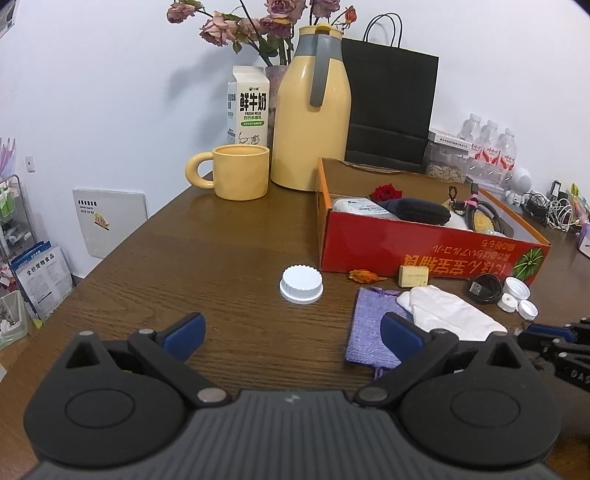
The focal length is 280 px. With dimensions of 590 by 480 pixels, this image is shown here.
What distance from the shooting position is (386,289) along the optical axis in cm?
26.5

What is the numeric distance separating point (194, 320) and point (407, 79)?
61.2cm

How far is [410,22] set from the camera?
48.3 centimetres

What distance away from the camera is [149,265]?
0.275 meters

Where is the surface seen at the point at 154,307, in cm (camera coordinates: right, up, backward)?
(-12.5, -5.4, -22.3)

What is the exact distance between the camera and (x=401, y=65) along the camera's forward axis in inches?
18.49

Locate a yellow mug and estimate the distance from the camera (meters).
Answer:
(240, 172), 0.413 meters

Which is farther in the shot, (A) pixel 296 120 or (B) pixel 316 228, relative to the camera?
(A) pixel 296 120

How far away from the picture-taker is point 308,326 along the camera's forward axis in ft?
0.732

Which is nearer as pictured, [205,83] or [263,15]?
[263,15]

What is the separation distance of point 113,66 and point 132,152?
1.066 feet

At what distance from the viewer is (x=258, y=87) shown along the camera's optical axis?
49.5 cm

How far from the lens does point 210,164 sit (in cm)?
75.0

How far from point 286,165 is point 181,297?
322 millimetres

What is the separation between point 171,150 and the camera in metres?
0.754

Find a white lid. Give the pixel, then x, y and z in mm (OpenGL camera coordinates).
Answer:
[301, 284], at (8, -34, -245)

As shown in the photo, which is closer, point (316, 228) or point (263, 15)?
point (316, 228)

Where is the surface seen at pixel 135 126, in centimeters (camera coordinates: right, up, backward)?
(-50.7, 38.8, -72.5)

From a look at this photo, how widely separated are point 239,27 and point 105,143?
24.99 inches
